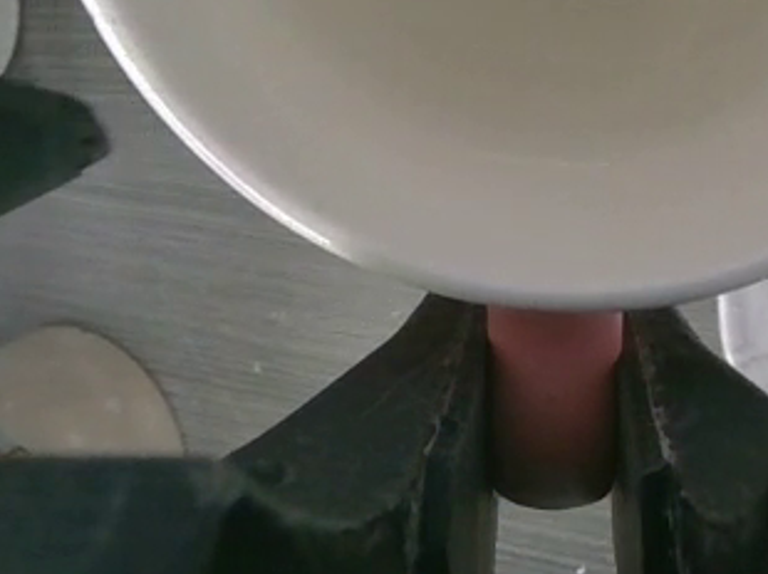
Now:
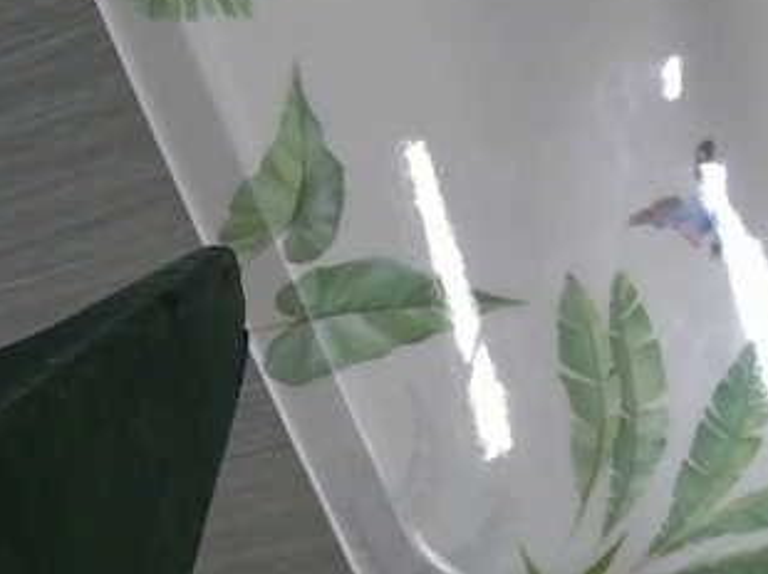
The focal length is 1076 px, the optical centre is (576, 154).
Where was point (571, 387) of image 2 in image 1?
out of view
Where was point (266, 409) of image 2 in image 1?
hidden
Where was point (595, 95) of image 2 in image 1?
out of view
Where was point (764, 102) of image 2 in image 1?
out of view
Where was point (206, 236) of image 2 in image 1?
out of view
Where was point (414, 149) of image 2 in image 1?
out of view
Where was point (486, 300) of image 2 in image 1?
out of view
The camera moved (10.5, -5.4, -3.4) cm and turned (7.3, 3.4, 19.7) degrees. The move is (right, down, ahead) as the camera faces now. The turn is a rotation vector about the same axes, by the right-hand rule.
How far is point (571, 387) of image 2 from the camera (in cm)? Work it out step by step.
Match in image 1: out of view, so can't triangulate
Depth ≈ 29.9 cm
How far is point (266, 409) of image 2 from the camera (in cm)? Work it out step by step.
Match in image 1: hidden, so can't triangulate
Depth ≈ 32.8 cm
